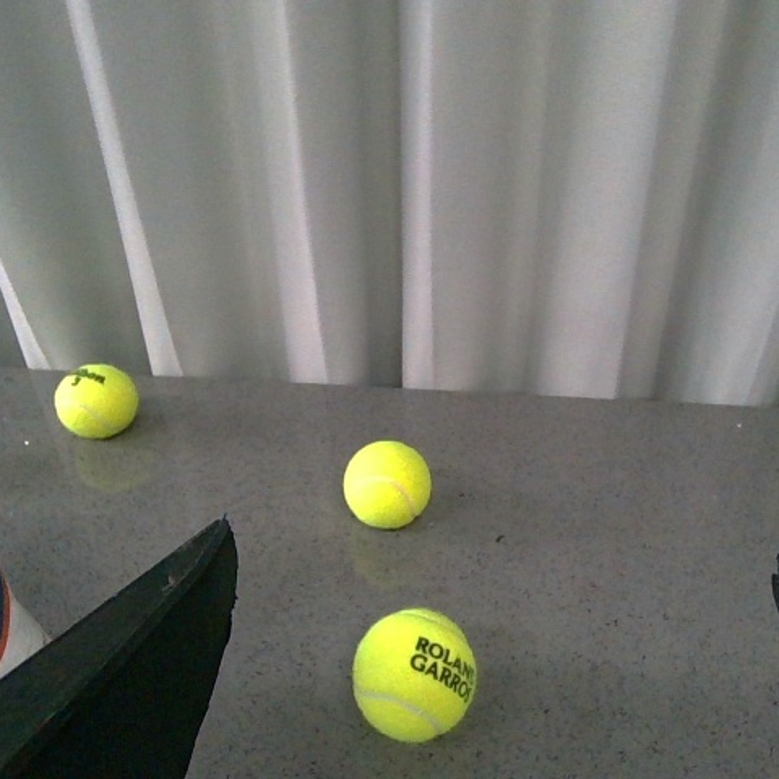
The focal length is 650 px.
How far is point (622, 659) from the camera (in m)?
0.414
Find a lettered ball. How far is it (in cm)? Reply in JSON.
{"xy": [414, 672], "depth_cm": 33.1}
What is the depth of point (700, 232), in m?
0.648
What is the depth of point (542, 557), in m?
0.494
